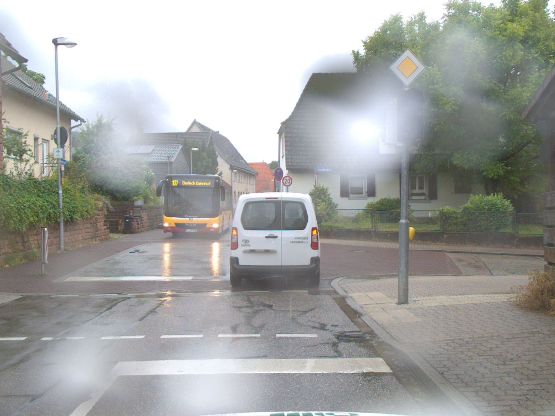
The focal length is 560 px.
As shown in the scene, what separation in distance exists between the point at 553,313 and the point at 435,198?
26.3 metres

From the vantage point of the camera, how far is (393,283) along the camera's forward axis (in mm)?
10907

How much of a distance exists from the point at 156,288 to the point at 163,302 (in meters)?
1.71

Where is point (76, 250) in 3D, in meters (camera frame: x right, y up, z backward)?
(-6.40, -1.29, -17.95)

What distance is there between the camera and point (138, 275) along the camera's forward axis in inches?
502

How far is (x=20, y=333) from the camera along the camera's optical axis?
14482 mm

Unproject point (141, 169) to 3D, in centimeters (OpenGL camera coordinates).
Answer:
(-900, 246, -3703)

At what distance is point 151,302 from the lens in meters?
9.21

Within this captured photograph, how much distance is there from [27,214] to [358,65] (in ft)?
34.4

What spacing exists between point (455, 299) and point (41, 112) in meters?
26.4

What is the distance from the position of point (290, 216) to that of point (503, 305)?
4158 mm

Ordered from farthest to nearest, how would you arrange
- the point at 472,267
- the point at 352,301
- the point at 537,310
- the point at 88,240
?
the point at 88,240, the point at 472,267, the point at 352,301, the point at 537,310

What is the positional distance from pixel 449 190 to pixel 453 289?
79.3 feet

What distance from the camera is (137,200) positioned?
33444 mm

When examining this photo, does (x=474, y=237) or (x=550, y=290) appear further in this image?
(x=474, y=237)

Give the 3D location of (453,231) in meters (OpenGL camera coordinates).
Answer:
(6.93, -0.88, -21.95)

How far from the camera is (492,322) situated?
687 centimetres

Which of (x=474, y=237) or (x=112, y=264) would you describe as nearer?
(x=112, y=264)

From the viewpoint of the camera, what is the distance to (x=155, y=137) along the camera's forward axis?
213 feet

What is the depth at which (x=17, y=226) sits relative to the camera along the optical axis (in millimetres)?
14462

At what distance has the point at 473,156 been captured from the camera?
26.0 meters

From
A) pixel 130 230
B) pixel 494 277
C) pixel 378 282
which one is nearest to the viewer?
pixel 378 282

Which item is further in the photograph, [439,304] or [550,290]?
[439,304]
